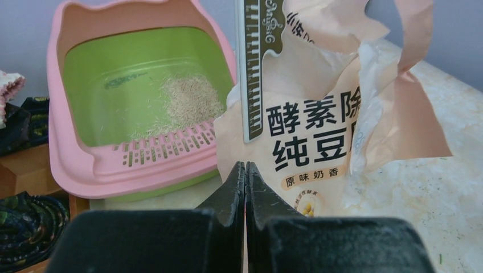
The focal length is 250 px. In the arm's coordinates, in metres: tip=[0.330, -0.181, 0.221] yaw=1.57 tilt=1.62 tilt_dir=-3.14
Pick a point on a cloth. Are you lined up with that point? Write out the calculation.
Cloth: pixel (25, 238)
Going straight down, the gripper lands at: (240, 267)
Offset right in the image ≈ -0.031 m
Offset up in the image ≈ -0.076 m (measured in the arm's xy plane; from this camera angle, the point appears above the landing spot)
Image right, in the arm's axes = (cos(yaw), sin(yaw)) = (cos(1.57), sin(1.57)) = (0.001, 1.000)
Image up, in the arm's axes = (-sin(yaw), cos(yaw)) = (-1.000, 0.001)
Move = offset right * image right + offset up * image up = -0.031 * (0.001, 1.000) + (-0.076) * (-1.000, 0.001) = (0.076, -0.031) m
Goal = tip + move = (0.330, -0.181) + (0.076, -0.031) = (0.406, -0.212) m
Distance to move = sqrt(0.076^2 + (-0.031)^2) = 0.082 m
Lined up (within 0.02 m)? 0.082 >= 0.02, so no
